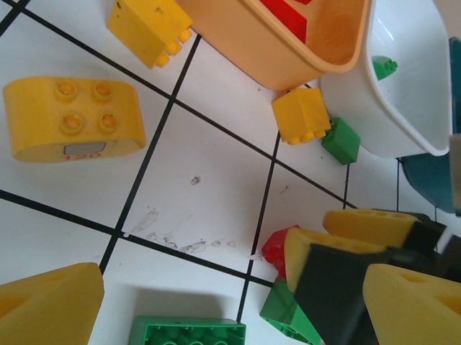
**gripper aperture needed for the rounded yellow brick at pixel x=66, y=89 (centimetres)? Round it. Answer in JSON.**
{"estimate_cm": 1}

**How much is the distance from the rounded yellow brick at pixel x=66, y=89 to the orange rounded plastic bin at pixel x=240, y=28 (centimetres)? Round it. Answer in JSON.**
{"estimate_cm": 13}

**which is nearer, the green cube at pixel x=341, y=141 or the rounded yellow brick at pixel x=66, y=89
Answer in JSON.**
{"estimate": "rounded yellow brick"}

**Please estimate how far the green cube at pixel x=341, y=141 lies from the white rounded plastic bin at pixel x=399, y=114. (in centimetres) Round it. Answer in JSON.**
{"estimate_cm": 5}

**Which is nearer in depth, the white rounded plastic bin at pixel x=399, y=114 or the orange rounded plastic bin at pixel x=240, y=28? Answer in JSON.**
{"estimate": "orange rounded plastic bin"}

